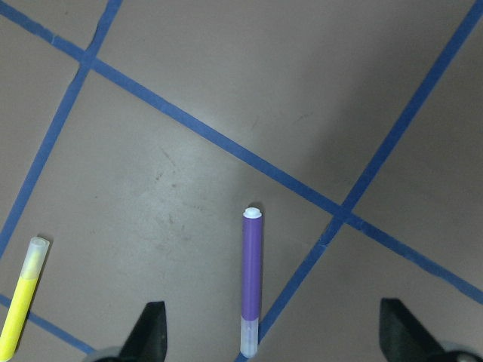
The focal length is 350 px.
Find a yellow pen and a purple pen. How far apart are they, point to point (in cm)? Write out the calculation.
Yellow pen: pixel (23, 302), depth ≈ 31.9 cm
Purple pen: pixel (250, 282), depth ≈ 29.9 cm
Difference in the image plane ≈ 21.0 cm
Depth difference = 31.9 - 29.9 = 2.0 cm
Straight-line distance = √(difference in the image plane² + depth difference²) = √(21.0² + 2.0²) = 21.1 cm
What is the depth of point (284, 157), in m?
0.286
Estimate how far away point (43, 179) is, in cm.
30.5
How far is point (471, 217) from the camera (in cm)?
28.5
